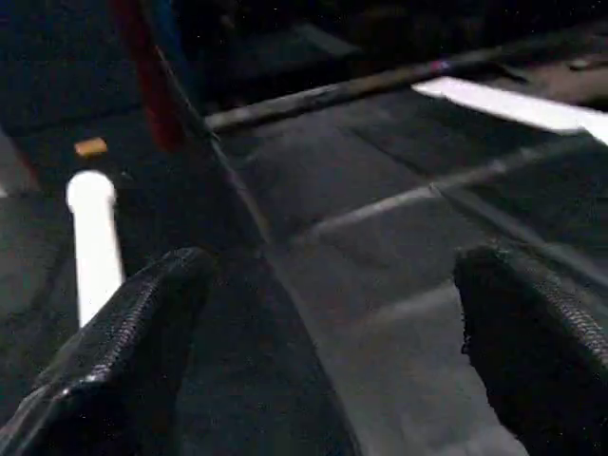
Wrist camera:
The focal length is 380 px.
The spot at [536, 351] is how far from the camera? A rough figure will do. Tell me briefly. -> The spot at [536, 351] sits about 7 centimetres away.
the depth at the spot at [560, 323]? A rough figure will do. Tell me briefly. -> It's 6 centimetres away.
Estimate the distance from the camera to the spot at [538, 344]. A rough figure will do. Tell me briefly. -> Roughly 7 centimetres from the viewpoint.
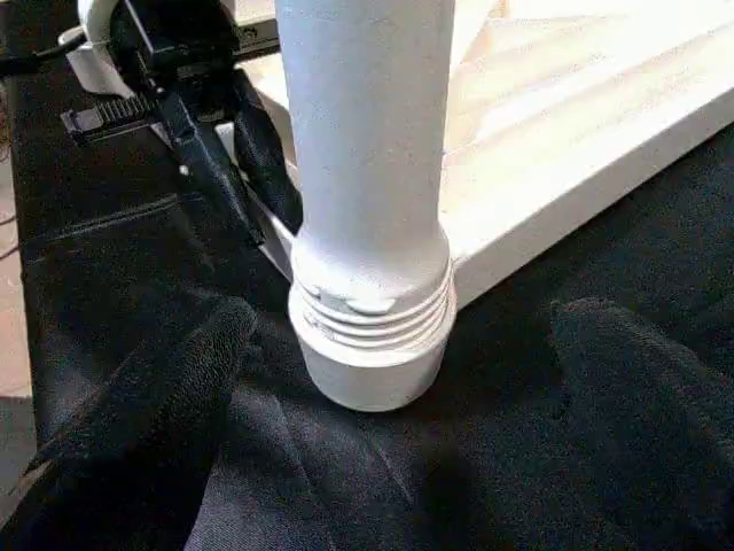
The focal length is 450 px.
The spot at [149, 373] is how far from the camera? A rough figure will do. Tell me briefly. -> The spot at [149, 373] sits about 7 centimetres away.
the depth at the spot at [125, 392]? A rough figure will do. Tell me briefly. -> It's 7 centimetres away.
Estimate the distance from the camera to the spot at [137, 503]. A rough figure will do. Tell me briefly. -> Roughly 6 centimetres from the viewpoint.
